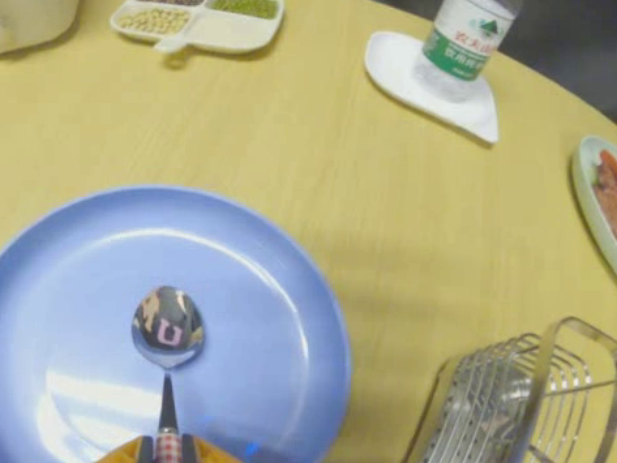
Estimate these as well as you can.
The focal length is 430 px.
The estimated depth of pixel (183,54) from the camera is 356 mm.
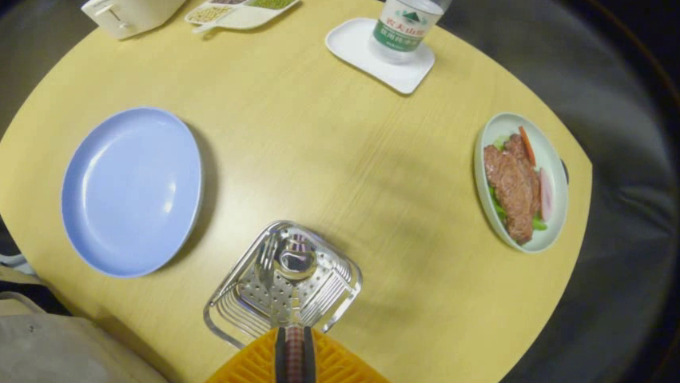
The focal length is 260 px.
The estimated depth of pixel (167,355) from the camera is 209 mm.
